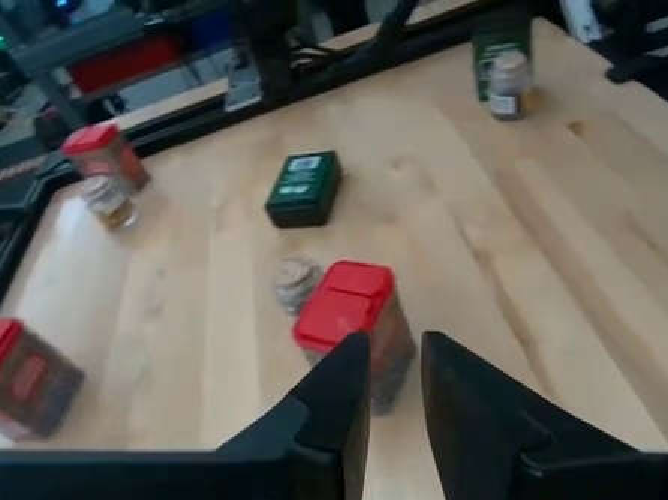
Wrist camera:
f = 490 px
depth reading for the jar seen at (105, 196): 54.8 cm
the jar seen at (105, 196) - width: 4.2 cm
